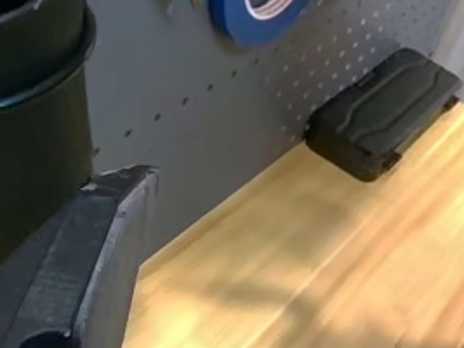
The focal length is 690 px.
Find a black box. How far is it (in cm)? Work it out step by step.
Position in the image: (390, 108)
Opposite edges: (353, 84), (413, 140)
Span in pixels = √((413 - 353)² + (140 - 84)²) = 82 px
Actual span ≈ 8.5 cm
Depth = focal length · actual span / span in pixels = 690 · 8.5 / 82 = 71.5 cm
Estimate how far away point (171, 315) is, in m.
0.49
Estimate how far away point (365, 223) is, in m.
0.60
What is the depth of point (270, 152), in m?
0.60
